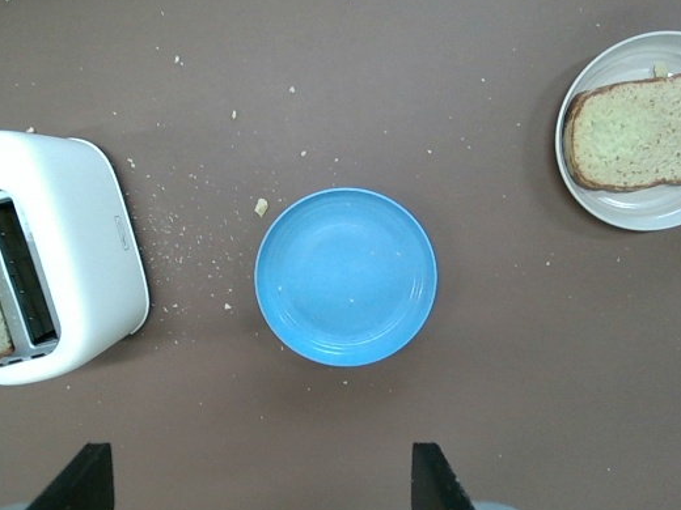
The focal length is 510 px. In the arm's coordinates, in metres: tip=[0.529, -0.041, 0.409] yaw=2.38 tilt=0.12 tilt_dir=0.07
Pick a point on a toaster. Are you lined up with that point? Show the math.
Toaster: at (71, 242)
Where the gripper would land: (316, 253)
Error right in the picture ≈ -0.206 m
Error up in the picture ≈ 0.035 m
Picture right, in the arm's axes = (cos(yaw), sin(yaw)) = (cos(2.38), sin(2.38)) = (-0.724, 0.690)
Picture up, in the arm's axes = (-sin(yaw), cos(yaw)) = (-0.690, -0.724)
Move = error right × picture right + error up × picture up = -0.206 × (-0.724, 0.690) + 0.035 × (-0.690, -0.724) = (0.125, -0.167) m
Target = tip + move = (0.529, -0.041) + (0.125, -0.167) = (0.654, -0.208) m
Length of the move = √(0.125² + (-0.167)²) = 0.209 m
Lined up (within 0.02 m)? 0.209 ≥ 0.02, so no
